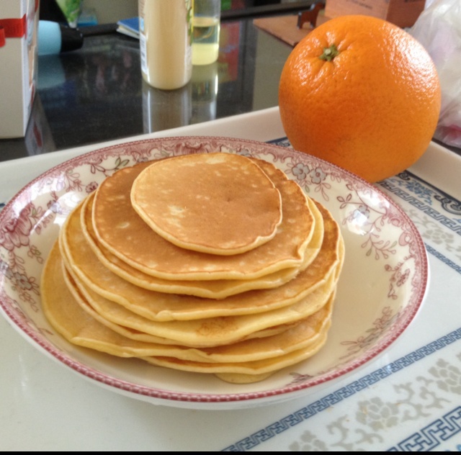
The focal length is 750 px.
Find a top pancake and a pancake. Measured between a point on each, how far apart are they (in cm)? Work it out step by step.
Top pancake: pixel (191, 262), depth: about 33.7 cm
Pancake: pixel (204, 285), depth: about 33.4 cm
Difference in the image plane: about 1.2 cm
Depth difference = 33.7 - 33.4 = 0.3 cm
Distance = sqrt(difference in the image plane^2 + depth difference^2) = sqrt(1.2^2 + 0.3^2) = 1.2 cm
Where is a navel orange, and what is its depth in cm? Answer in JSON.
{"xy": [361, 96], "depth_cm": 42.2}
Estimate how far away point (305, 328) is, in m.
0.35
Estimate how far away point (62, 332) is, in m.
0.34
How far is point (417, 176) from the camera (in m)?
0.50
